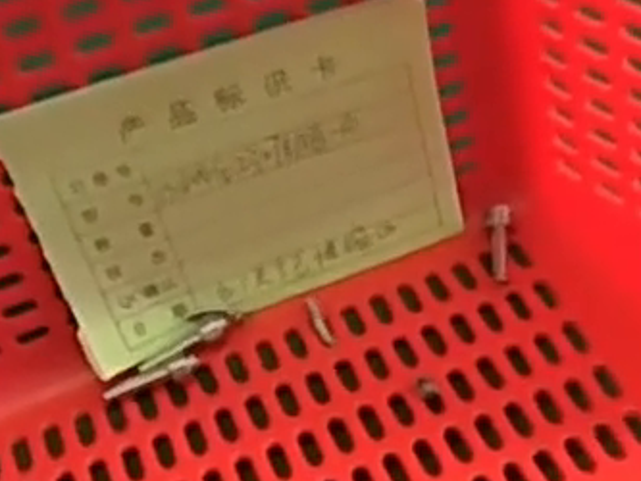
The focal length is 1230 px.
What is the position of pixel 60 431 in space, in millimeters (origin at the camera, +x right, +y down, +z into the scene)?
(-60, 45, 290)

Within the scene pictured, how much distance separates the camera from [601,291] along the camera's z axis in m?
0.288

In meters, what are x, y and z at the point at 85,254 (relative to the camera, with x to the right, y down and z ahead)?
(-0.052, 0.004, 0.285)

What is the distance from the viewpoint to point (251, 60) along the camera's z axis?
27.5 cm

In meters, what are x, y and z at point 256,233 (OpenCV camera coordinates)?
(-0.015, -0.001, 0.295)

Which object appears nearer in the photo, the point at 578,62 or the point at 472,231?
the point at 578,62

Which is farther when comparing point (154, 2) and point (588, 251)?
point (588, 251)

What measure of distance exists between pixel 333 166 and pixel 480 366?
0.190 ft

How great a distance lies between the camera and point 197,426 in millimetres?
285

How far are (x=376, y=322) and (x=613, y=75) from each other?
82 mm

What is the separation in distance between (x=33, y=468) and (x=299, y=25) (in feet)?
0.380

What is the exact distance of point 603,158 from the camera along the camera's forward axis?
28.0cm

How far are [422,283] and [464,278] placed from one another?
0.011 meters

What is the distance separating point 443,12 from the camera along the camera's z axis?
11.11 inches

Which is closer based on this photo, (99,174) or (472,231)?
(99,174)

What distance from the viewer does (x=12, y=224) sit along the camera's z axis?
0.279 m

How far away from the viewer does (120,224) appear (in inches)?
11.20

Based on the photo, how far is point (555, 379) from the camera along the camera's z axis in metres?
0.277

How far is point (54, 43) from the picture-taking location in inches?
10.39

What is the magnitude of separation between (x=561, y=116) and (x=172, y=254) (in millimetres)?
96

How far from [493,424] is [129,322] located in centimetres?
8.8
